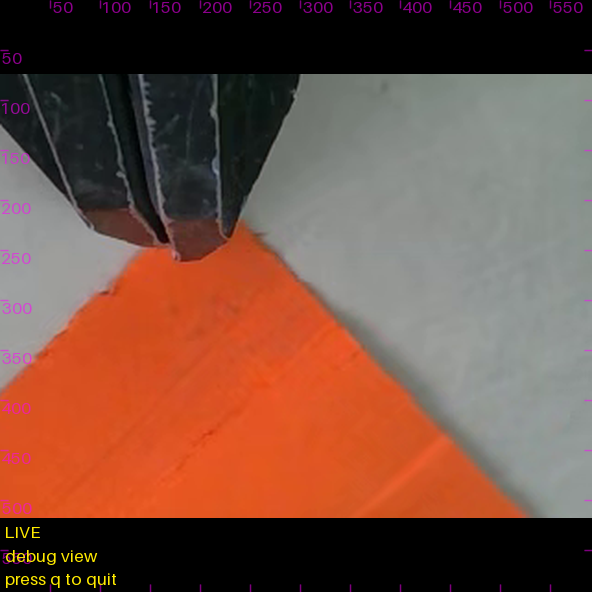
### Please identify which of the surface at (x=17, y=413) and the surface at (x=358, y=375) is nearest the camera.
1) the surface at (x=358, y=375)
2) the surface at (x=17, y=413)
2

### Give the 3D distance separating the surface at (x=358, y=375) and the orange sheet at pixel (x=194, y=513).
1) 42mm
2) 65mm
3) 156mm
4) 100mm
1

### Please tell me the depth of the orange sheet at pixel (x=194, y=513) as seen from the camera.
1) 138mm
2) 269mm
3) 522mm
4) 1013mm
1

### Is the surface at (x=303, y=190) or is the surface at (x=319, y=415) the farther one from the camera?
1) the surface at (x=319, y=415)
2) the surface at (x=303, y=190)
1

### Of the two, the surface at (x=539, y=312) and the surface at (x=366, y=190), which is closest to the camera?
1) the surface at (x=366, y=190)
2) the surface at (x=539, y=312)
1

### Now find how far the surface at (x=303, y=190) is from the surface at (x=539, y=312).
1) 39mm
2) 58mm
2

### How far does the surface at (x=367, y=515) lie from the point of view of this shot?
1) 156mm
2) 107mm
1

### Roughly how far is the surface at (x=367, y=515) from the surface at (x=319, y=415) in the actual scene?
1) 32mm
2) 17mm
1

